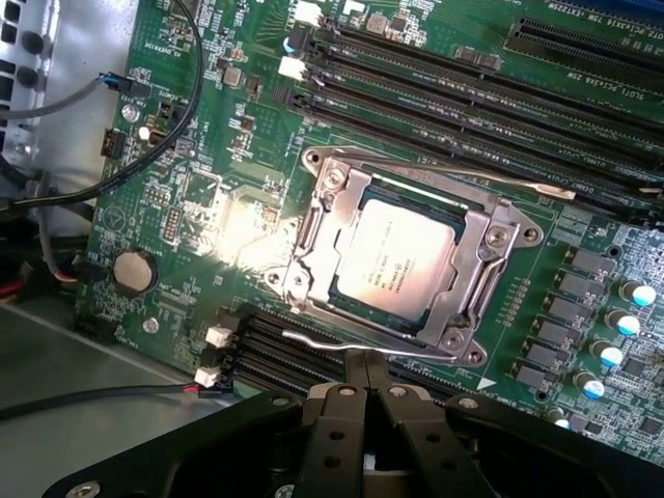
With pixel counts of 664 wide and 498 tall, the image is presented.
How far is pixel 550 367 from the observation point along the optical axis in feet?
0.552

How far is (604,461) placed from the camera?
0.260 feet

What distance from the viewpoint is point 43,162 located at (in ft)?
0.702

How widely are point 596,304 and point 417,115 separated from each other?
10.3 centimetres

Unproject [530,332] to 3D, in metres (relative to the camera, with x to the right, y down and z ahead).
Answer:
(0.083, 0.033, 0.168)

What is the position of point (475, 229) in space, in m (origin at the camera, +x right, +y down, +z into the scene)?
(0.056, -0.009, 0.158)

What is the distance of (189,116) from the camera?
0.166 metres

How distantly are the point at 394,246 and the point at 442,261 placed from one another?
0.020 meters

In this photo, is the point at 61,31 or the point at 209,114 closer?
the point at 209,114

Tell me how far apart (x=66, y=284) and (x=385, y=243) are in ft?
0.584

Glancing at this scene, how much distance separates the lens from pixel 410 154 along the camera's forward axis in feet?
0.538

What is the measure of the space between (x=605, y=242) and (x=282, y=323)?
0.136 m

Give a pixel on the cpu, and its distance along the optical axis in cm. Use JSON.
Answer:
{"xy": [399, 265], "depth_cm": 16.6}

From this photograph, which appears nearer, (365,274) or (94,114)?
(365,274)

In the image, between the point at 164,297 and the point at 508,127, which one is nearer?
the point at 508,127

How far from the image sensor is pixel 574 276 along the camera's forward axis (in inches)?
6.11

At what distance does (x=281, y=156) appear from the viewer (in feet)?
0.578

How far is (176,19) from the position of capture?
17.5cm
